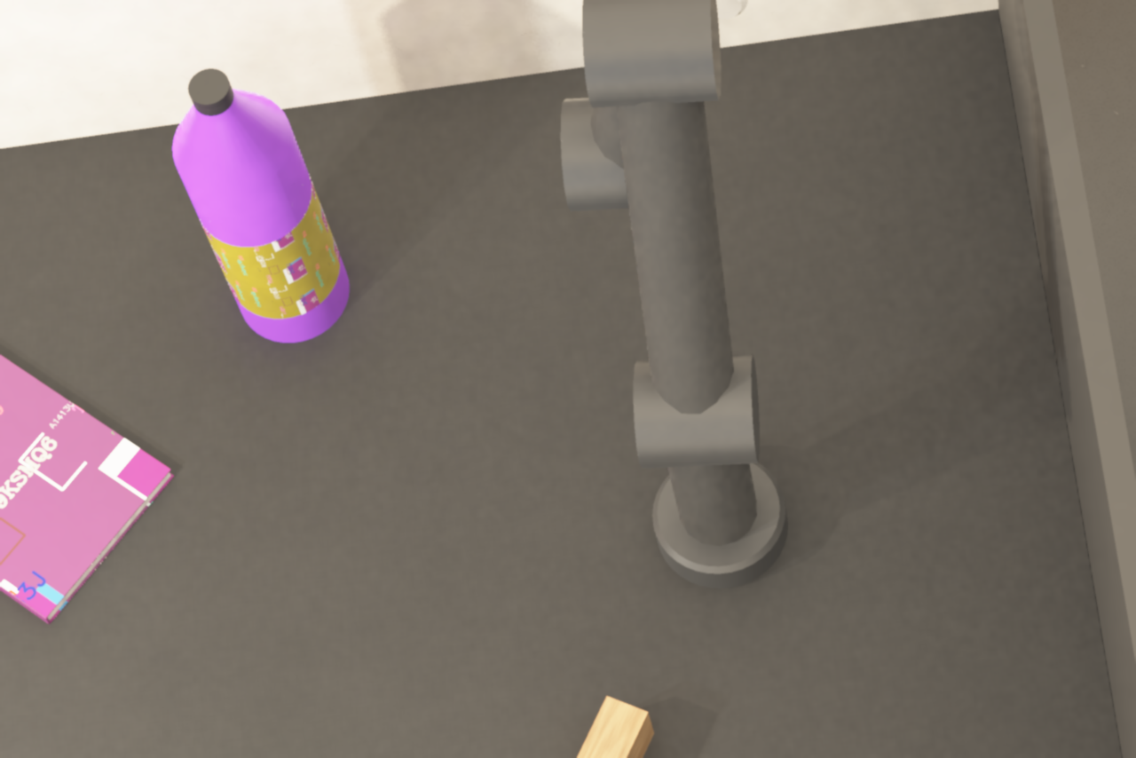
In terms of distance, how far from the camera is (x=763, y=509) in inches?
103.07

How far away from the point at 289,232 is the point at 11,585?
34.6cm

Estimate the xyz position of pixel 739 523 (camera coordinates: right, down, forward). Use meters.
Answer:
(0.125, 0.105, 2.589)

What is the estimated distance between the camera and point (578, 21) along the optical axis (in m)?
2.79

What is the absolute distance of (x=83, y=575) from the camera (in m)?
2.70

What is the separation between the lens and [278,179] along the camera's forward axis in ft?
8.46

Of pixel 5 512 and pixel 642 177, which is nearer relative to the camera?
pixel 642 177

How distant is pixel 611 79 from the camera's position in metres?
2.24

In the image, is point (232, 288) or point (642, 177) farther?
point (232, 288)

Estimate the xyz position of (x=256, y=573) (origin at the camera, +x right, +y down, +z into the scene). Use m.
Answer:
(-0.235, 0.147, 2.686)

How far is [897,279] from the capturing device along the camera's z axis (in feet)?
8.96

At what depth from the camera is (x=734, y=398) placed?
243.7 centimetres

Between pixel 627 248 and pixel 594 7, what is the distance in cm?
54.4

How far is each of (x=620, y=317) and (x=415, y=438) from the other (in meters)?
0.18

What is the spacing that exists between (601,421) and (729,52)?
0.34 m

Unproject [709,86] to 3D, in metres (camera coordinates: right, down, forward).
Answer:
(0.089, -0.185, 2.245)

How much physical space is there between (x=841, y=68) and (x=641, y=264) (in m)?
0.51

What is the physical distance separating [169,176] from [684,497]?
0.56m

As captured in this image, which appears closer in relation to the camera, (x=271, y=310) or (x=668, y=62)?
(x=668, y=62)

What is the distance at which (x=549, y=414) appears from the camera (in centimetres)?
271.5

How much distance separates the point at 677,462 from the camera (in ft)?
8.09
